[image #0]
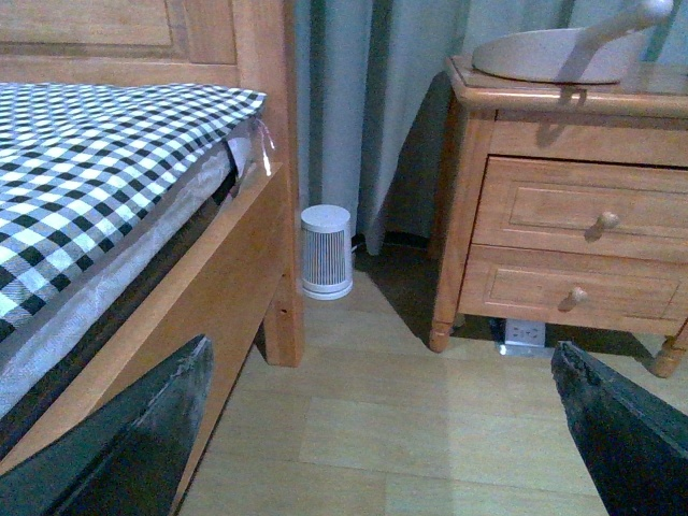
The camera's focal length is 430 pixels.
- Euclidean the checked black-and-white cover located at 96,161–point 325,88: 68.4 cm
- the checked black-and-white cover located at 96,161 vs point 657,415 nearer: point 657,415
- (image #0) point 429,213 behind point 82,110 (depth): 67.8 cm
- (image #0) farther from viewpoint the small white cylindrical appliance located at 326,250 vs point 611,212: the small white cylindrical appliance located at 326,250
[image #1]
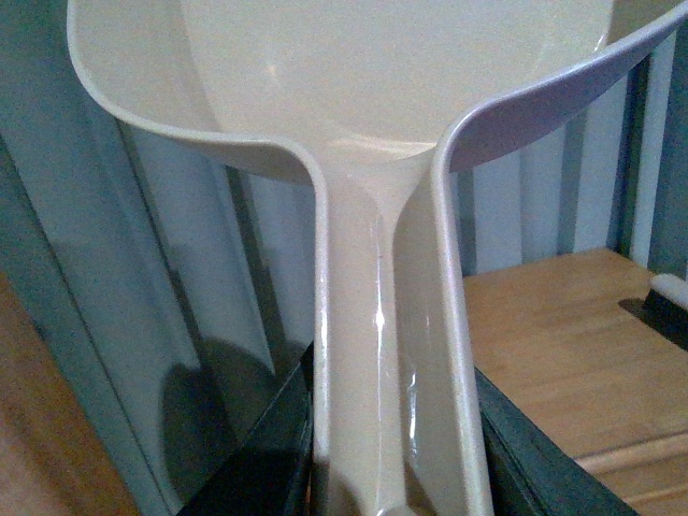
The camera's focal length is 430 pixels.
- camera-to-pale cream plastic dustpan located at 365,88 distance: 18.2 cm
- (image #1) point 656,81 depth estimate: 63.9 cm
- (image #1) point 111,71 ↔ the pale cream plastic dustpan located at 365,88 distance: 9.9 cm
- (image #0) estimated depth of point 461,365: 81.9 cm
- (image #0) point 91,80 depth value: 56.3 cm
